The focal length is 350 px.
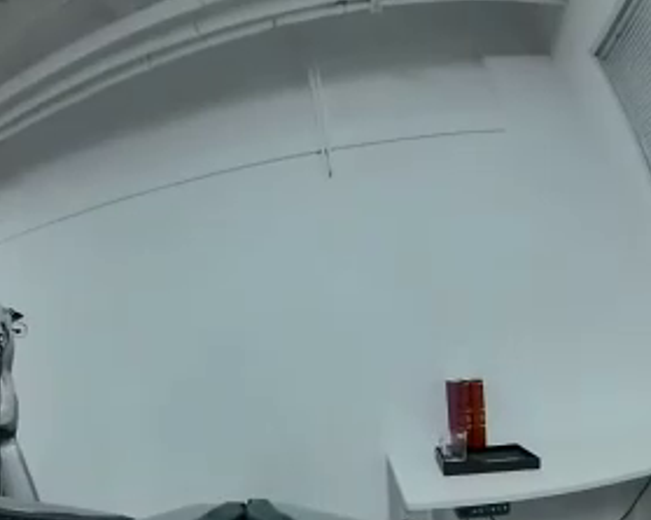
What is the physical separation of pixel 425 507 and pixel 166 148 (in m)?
1.97

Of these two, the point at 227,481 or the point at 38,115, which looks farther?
the point at 38,115

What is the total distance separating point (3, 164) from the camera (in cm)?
197.8

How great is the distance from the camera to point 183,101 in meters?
1.89

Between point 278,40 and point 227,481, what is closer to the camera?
point 227,481

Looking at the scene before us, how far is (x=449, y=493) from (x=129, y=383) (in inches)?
56.61

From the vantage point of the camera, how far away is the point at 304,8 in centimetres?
151.0

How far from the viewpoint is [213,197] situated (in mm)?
1682

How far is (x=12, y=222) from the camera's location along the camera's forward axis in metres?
1.81

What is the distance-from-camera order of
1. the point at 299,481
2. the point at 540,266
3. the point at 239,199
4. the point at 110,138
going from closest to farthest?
1. the point at 299,481
2. the point at 540,266
3. the point at 239,199
4. the point at 110,138

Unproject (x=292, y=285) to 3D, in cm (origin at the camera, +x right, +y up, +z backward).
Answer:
(-13.8, -10.9, -152.2)

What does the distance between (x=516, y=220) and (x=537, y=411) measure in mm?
799

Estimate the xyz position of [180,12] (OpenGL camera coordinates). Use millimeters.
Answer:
(-578, 1131, -1369)

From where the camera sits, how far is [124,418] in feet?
4.57

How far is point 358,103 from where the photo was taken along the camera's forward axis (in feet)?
5.78

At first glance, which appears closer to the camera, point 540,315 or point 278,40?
point 540,315

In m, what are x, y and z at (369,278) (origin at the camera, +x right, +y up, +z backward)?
(0.187, -0.076, -1.506)

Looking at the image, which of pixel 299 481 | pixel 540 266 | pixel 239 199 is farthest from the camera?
pixel 239 199

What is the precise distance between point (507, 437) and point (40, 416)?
234.4 cm

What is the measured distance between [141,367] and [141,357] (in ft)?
0.15

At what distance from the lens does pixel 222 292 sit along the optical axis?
1537 mm

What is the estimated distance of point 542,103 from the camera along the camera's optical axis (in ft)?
5.54

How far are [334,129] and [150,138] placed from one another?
102.4cm
